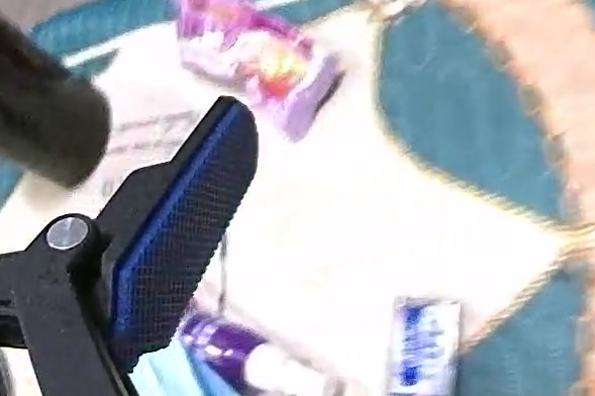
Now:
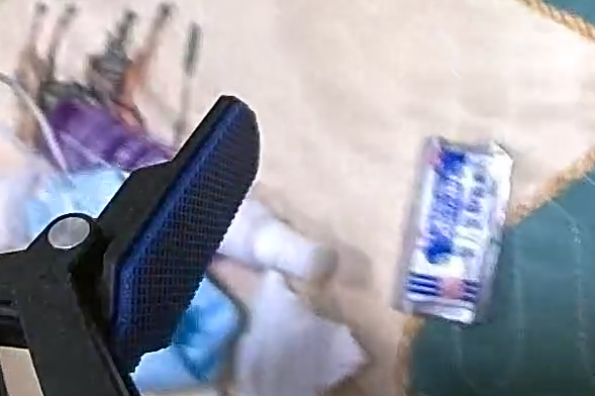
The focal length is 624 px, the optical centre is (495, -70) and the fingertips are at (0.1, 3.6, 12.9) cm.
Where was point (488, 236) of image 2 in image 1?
[445, 363]
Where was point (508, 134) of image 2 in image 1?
[454, 289]
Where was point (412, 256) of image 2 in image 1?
[392, 381]
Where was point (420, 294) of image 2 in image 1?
out of view
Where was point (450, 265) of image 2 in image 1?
[418, 385]
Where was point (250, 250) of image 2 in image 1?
[281, 383]
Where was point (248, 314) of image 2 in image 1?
out of view
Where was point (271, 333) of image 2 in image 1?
out of view
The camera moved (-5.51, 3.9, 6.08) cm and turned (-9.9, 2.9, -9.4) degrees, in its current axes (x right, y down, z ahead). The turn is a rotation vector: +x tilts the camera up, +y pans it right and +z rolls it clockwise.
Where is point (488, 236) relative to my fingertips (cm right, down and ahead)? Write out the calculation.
In image 1: (445, 363)
Lens distortion: too large to triangulate
Depth by eye ≈ 17.3 cm
Right of the camera ≈ -0.2 cm
Down from the camera ≈ 9.3 cm
From the fingertips = (right, down, depth) - fingertips = (-0.2, 9.3, 17.3) - (0.1, 3.6, 12.9) = (-0.3, 5.7, 4.4) cm
Is that point where the fingertips would close? no
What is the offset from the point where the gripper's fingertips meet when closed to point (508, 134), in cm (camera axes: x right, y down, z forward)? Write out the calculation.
In image 1: (454, 289)
Lens distortion: too large to triangulate
Depth by eye ≈ 19.4 cm
Right of the camera ≈ 0.4 cm
Down from the camera ≈ 6.6 cm
From the fingertips = (right, down, depth) - fingertips = (0.4, 6.6, 19.4) - (0.1, 3.6, 12.9) = (0.3, 3.0, 6.5) cm
Is that point where the fingertips would close? no
